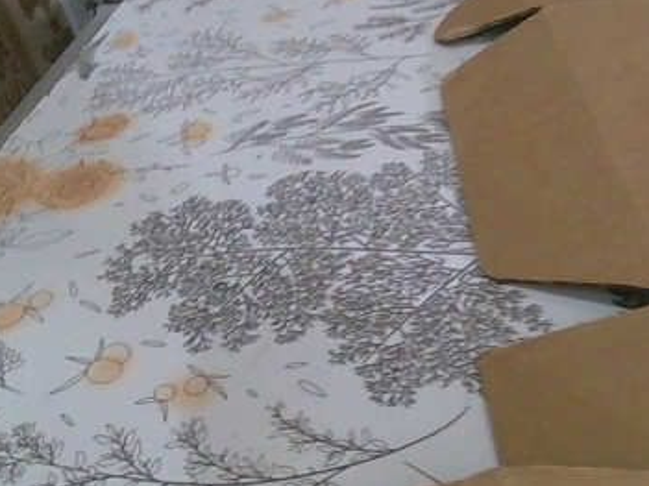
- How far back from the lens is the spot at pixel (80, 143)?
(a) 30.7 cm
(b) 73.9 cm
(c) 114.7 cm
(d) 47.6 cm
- (a) 30.7 cm
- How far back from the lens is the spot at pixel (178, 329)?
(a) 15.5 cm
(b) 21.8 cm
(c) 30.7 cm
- (b) 21.8 cm
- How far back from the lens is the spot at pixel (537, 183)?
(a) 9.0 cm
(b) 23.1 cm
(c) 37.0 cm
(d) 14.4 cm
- (b) 23.1 cm
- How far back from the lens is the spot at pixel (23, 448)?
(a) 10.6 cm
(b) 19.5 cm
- (b) 19.5 cm
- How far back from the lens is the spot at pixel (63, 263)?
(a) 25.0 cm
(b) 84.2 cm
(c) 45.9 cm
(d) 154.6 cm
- (a) 25.0 cm
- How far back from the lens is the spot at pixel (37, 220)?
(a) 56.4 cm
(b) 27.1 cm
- (b) 27.1 cm
